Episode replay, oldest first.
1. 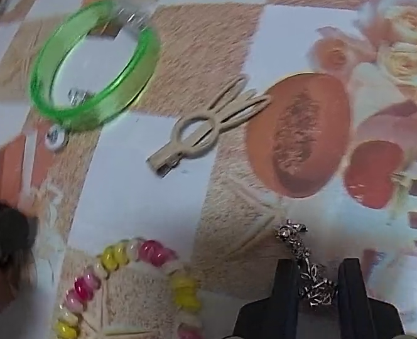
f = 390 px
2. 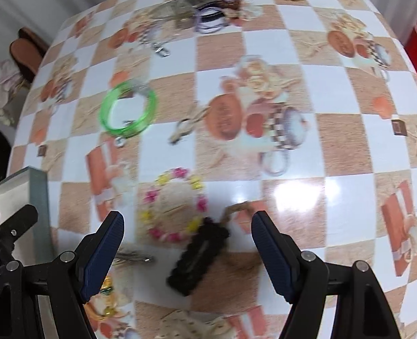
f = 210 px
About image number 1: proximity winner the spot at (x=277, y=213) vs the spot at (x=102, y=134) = spot at (x=277, y=213)
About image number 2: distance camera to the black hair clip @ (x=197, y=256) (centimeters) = 18
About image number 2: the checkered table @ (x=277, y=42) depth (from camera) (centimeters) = 22
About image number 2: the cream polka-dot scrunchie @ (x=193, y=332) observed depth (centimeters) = 16
